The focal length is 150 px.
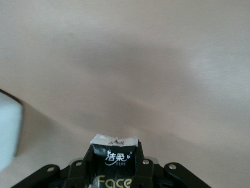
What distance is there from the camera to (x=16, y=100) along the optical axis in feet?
0.866

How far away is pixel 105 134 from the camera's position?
22.8cm

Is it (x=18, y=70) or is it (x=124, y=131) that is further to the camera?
(x=18, y=70)

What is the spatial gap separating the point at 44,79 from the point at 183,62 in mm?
208

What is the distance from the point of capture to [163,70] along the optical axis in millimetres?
188

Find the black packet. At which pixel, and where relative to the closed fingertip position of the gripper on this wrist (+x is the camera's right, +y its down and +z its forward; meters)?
(115, 160), offset (0.002, -0.002, -0.031)

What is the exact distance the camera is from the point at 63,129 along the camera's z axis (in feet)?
0.814

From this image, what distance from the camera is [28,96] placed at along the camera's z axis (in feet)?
0.836

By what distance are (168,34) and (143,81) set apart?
64mm

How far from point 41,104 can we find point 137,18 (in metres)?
0.203

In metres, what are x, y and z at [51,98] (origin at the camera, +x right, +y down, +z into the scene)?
(-0.120, 0.006, 0.242)

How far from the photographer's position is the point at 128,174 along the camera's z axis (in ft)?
0.440

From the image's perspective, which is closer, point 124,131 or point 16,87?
point 124,131

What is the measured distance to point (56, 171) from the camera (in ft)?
0.348

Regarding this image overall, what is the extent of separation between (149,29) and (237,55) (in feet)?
0.336

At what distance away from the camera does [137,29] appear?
18.6cm

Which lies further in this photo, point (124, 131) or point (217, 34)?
point (124, 131)

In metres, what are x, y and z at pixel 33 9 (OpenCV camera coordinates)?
(-0.135, -0.125, 0.220)
